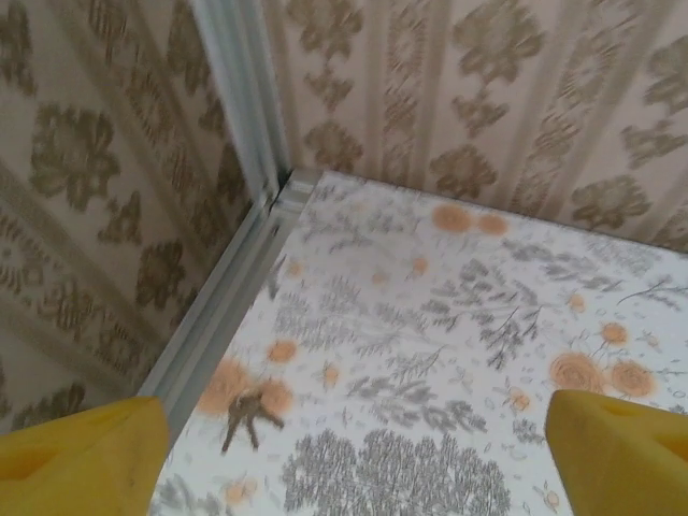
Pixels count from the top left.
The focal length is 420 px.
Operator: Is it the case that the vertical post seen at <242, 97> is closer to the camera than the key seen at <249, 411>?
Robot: no
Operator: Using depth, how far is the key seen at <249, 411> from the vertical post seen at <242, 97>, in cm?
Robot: 28.7
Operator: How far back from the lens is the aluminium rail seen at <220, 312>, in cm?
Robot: 37.8
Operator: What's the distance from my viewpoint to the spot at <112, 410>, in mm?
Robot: 82
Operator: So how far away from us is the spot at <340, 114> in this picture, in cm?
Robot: 42.1
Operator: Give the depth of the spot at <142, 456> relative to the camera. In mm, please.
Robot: 85
